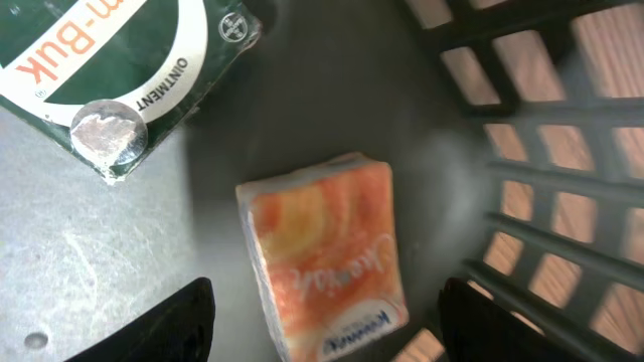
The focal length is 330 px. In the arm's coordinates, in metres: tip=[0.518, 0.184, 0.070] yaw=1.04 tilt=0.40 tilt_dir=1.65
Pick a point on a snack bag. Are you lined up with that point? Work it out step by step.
Snack bag: pixel (316, 211)
Where the gripper would land: (301, 265)
Offset right in the image ~ 0.006 m
Offset up in the image ~ 0.020 m
Image right, in the arm's axes = (cos(yaw), sin(yaw)) = (cos(1.04), sin(1.04)) = (0.506, 0.862)
Image up, in the arm's axes = (-sin(yaw), cos(yaw)) = (-0.862, 0.506)
Move = offset right * image right + offset up * image up = 0.006 * (0.506, 0.862) + 0.020 * (-0.862, 0.506) = (-0.014, 0.015) m
Goal = tip + move = (0.518, 0.184) + (-0.014, 0.015) = (0.504, 0.199) m
Distance to move = sqrt((-0.014)**2 + 0.015**2) = 0.021 m
Lined up (within 0.02 m)? 0.021 >= 0.02, so no
